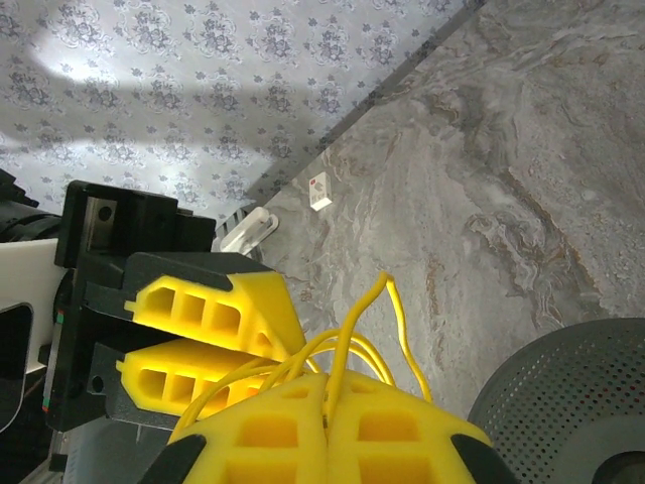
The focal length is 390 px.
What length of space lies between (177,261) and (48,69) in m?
0.557

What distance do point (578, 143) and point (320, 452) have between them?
42.6 cm

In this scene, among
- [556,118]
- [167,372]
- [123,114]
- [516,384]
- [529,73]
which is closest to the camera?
[167,372]

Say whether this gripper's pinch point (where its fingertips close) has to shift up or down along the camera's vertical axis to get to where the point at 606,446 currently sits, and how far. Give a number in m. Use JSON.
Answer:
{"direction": "down", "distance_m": 0.077}

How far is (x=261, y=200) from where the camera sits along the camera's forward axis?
756 millimetres

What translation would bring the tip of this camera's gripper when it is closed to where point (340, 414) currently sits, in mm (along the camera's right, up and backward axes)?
(2, 5, 24)

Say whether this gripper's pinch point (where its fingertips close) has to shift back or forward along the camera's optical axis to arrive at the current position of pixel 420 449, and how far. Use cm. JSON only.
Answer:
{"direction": "back", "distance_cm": 3.4}

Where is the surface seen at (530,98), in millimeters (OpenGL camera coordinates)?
(234, 163, -442)

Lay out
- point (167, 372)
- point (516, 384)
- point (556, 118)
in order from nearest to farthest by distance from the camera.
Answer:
point (167, 372) < point (516, 384) < point (556, 118)

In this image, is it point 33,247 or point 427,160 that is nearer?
point 33,247

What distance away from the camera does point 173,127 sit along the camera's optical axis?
0.622 metres

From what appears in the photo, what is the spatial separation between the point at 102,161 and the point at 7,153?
12.4 cm

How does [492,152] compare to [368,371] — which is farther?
[492,152]

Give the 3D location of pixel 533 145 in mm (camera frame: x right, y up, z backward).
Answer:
(221, 102, -411)

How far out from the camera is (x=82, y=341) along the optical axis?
14.8 centimetres

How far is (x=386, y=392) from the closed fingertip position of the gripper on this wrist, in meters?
0.020

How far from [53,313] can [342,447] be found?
0.150 meters

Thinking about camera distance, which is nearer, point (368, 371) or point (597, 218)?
point (597, 218)

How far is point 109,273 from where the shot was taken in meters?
0.142

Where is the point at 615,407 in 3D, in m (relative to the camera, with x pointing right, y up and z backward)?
(0.164, -0.093, -0.220)

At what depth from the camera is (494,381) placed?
26.6 cm

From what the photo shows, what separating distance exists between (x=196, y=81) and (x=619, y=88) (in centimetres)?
53.2

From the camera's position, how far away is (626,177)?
0.338 metres

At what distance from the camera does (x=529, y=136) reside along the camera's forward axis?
0.419 m

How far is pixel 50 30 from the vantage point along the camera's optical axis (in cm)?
50.0

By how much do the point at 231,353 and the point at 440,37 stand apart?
67.2 centimetres

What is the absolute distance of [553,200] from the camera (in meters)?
0.369
